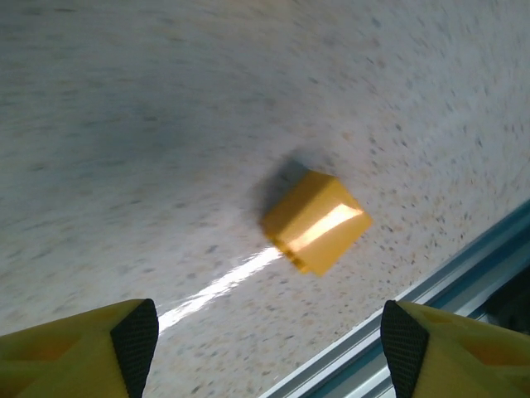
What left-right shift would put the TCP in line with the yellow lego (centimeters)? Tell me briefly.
Should be 2.1cm to the right.

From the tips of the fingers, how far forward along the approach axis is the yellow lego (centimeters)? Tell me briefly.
6.0cm ahead.

